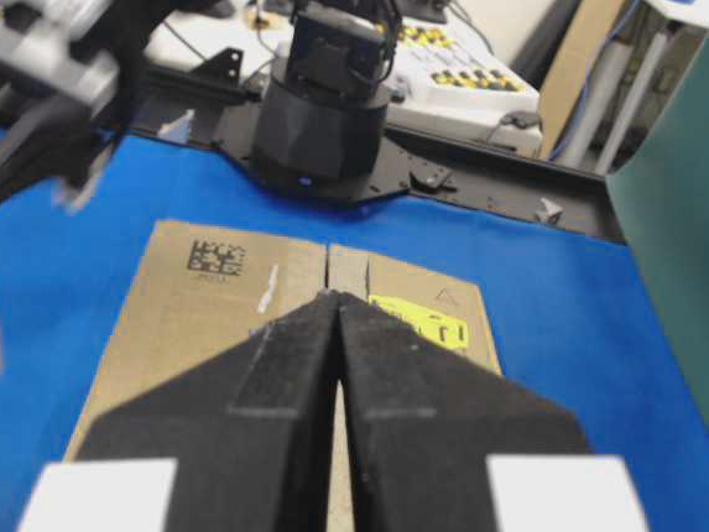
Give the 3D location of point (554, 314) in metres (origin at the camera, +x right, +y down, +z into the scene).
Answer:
(0.177, 0.043, 0.711)

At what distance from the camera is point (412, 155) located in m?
0.92

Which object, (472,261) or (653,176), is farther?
(653,176)

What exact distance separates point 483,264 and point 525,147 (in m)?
0.55

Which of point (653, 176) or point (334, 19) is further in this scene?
point (653, 176)

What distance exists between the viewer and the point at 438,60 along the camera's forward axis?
1332mm

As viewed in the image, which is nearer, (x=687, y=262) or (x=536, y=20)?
(x=687, y=262)

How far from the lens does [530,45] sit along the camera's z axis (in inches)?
113.02

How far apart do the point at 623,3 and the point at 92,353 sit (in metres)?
2.61

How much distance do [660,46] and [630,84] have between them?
1.585 feet

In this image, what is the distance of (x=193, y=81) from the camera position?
907 millimetres

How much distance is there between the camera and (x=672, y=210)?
31.86 inches

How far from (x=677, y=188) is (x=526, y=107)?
1.637ft

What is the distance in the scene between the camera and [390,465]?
7.0cm

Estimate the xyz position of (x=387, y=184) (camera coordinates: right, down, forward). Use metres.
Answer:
(0.033, -0.081, 0.806)

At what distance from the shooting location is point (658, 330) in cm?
73.5

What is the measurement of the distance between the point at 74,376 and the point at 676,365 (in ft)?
1.62

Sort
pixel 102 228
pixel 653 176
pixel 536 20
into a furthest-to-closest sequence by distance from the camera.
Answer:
pixel 536 20
pixel 653 176
pixel 102 228

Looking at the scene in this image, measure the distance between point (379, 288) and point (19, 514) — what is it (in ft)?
0.74

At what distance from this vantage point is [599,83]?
9.533ft

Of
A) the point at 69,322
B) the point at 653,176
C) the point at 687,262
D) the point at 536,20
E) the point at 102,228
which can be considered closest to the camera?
the point at 69,322

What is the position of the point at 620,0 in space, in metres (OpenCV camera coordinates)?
(0.877, -0.875, 2.688)

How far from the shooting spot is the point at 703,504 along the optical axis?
0.55m
